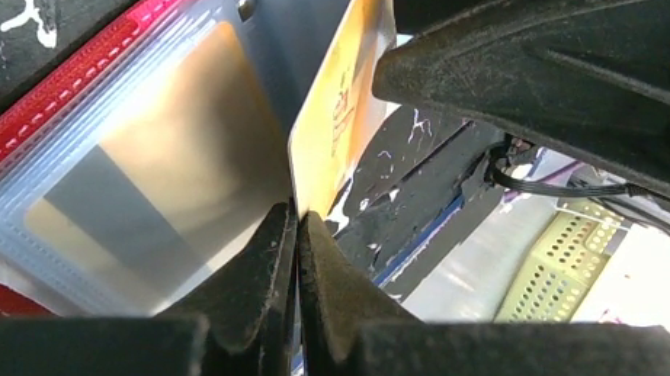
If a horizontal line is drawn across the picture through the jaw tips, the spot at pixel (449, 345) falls below it.
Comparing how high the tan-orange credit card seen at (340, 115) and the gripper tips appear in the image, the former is higher.
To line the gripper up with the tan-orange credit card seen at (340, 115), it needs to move 0.011 m to the right.
